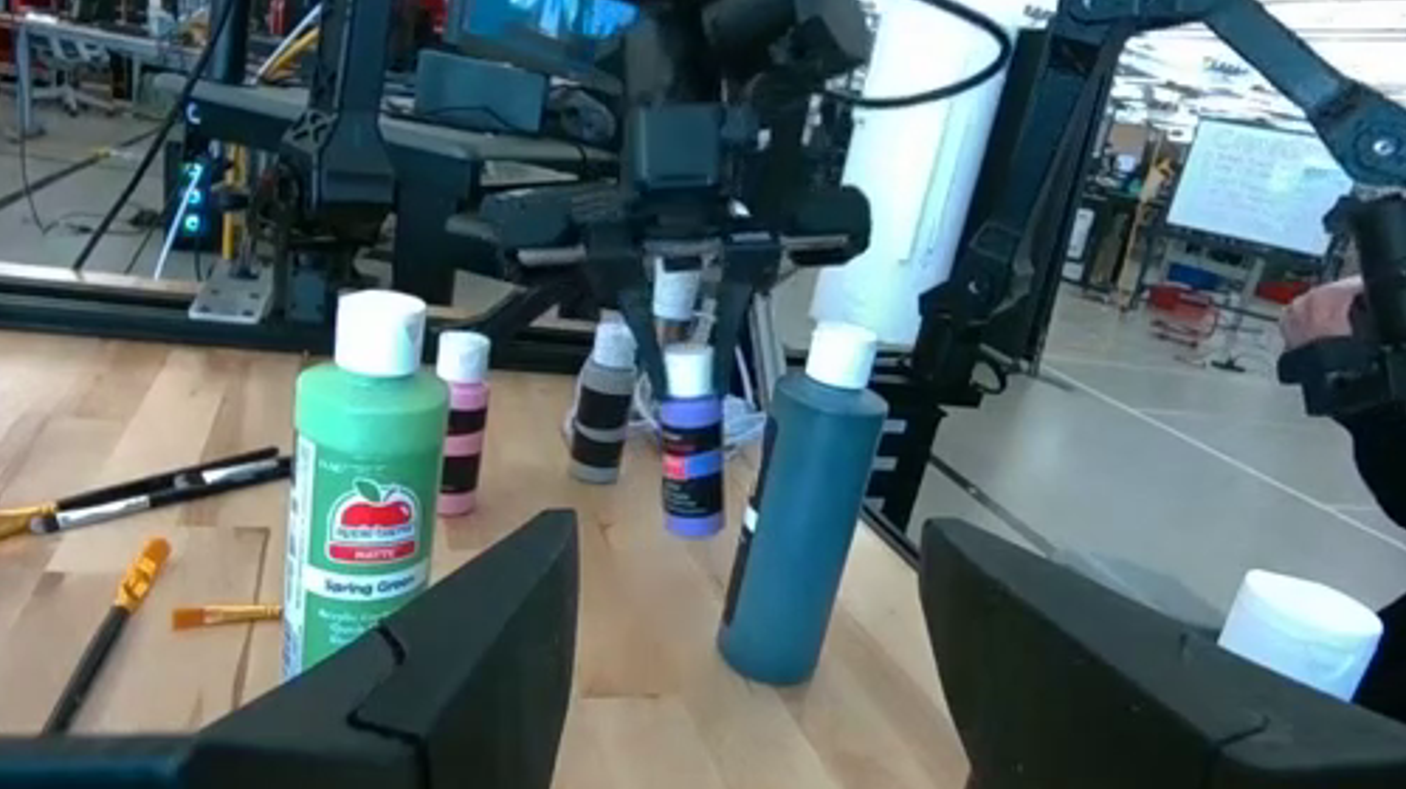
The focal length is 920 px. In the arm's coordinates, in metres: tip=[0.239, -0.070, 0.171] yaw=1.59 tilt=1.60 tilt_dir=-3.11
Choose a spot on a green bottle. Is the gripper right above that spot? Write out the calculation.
Green bottle: pixel (370, 415)
Where the gripper would land: below the picture
Error right in the picture ~ -0.098 m
Error up in the picture ~ 0.177 m
Picture right, in the arm's axes = (cos(yaw), sin(yaw)) = (cos(1.59), sin(1.59)) = (-0.019, 1.000)
Picture up, in the arm's axes = (-sin(yaw), cos(yaw)) = (-1.000, -0.019)
Move = error right * picture right + error up * picture up = -0.098 * (-0.019, 1.000) + 0.177 * (-1.000, -0.019) = (-0.175, -0.101) m
Goal = tip + move = (0.239, -0.070) + (-0.175, -0.101) = (0.064, -0.171) m
Length of the move = sqrt((-0.175)**2 + (-0.101)**2) = 0.202 m
Lined up (within 0.02 m)? 0.202 >= 0.02, so no
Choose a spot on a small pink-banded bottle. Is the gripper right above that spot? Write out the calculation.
Small pink-banded bottle: pixel (466, 350)
Where the gripper would land: below the picture
Error right in the picture ~ -0.107 m
Error up in the picture ~ 0.381 m
Picture right, in the arm's axes = (cos(yaw), sin(yaw)) = (cos(1.59), sin(1.59)) = (-0.019, 1.000)
Picture up, in the arm's axes = (-sin(yaw), cos(yaw)) = (-1.000, -0.019)
Move = error right * picture right + error up * picture up = -0.107 * (-0.019, 1.000) + 0.381 * (-1.000, -0.019) = (-0.379, -0.114) m
Goal = tip + move = (0.239, -0.070) + (-0.379, -0.114) = (-0.140, -0.184) m
Length of the move = sqrt((-0.379)**2 + (-0.114)**2) = 0.396 m
Lined up (within 0.02 m)? 0.396 >= 0.02, so no
